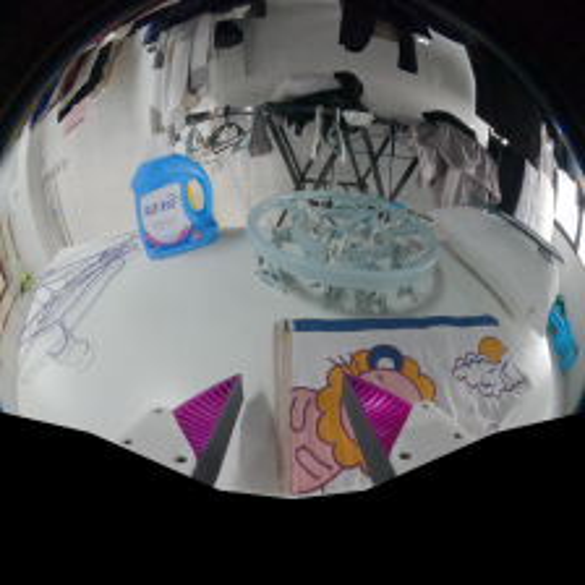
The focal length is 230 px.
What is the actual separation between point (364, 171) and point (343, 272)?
4.411 ft

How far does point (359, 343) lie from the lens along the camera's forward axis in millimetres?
249

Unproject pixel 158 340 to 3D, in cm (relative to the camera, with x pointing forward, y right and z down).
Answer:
(24.3, -16.7, 6.1)

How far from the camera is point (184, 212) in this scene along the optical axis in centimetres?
35.5

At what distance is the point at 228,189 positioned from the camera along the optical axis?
4.705 ft

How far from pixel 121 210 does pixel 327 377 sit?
1866 mm

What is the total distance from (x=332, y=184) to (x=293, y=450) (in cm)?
142.2

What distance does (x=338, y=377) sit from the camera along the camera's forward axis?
0.701ft

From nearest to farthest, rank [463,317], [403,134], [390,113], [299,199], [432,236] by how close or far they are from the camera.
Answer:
[463,317], [432,236], [299,199], [403,134], [390,113]

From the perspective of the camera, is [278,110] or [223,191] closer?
[278,110]

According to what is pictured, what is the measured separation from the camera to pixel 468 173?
0.66 m

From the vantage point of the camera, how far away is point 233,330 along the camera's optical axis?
26.4 centimetres

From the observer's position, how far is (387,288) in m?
0.25

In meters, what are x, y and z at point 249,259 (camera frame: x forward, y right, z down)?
(0.379, -0.073, -0.054)

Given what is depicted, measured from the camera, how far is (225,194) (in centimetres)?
146.0

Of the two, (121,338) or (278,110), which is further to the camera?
(278,110)

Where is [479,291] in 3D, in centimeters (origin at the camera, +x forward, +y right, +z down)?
(33.2, 36.2, -0.1)

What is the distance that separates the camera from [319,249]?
0.31 m

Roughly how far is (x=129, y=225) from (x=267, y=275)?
1.71 metres

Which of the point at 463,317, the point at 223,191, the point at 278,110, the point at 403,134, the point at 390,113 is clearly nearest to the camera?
the point at 463,317

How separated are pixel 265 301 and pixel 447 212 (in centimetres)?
41.3

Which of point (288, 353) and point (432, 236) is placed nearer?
point (288, 353)

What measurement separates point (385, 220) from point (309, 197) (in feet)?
0.55
